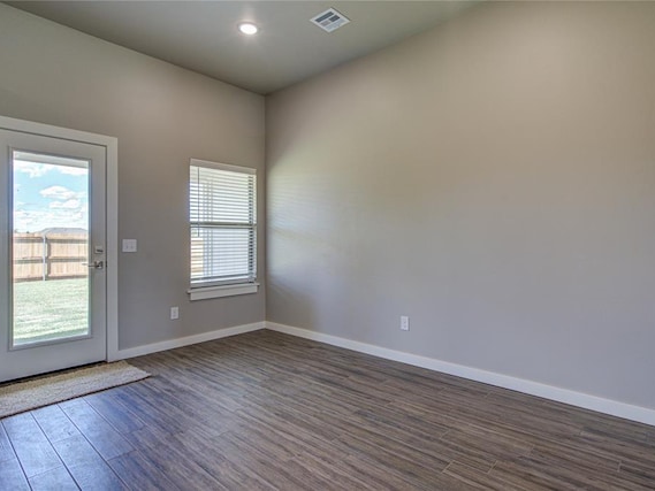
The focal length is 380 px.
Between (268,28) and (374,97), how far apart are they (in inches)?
47.3

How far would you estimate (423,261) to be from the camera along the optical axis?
11.7ft

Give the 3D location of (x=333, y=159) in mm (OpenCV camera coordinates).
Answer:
(66, -973, 4320)

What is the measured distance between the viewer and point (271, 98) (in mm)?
5037

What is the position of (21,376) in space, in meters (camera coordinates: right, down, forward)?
(-2.56, 1.10, 3.23)

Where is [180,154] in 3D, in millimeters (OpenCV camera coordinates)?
(-1625, -1004, 4247)

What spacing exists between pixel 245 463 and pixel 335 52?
12.1 feet

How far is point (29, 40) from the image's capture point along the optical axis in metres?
3.26

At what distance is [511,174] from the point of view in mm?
3010

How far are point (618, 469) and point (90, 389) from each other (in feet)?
11.6

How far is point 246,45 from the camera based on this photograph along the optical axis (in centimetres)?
375

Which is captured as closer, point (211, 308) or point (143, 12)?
point (143, 12)

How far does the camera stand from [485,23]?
10.3ft

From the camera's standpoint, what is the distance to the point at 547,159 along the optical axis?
9.31ft

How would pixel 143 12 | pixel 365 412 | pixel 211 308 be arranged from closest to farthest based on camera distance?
pixel 365 412, pixel 143 12, pixel 211 308

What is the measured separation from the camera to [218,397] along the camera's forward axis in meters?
2.92

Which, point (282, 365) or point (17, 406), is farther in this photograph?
point (282, 365)

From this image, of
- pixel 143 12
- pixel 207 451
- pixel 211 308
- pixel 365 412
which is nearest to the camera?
pixel 207 451

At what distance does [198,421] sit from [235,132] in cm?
342

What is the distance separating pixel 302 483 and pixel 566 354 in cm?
210

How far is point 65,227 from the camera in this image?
342 cm

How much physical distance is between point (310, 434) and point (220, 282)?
2.69 meters
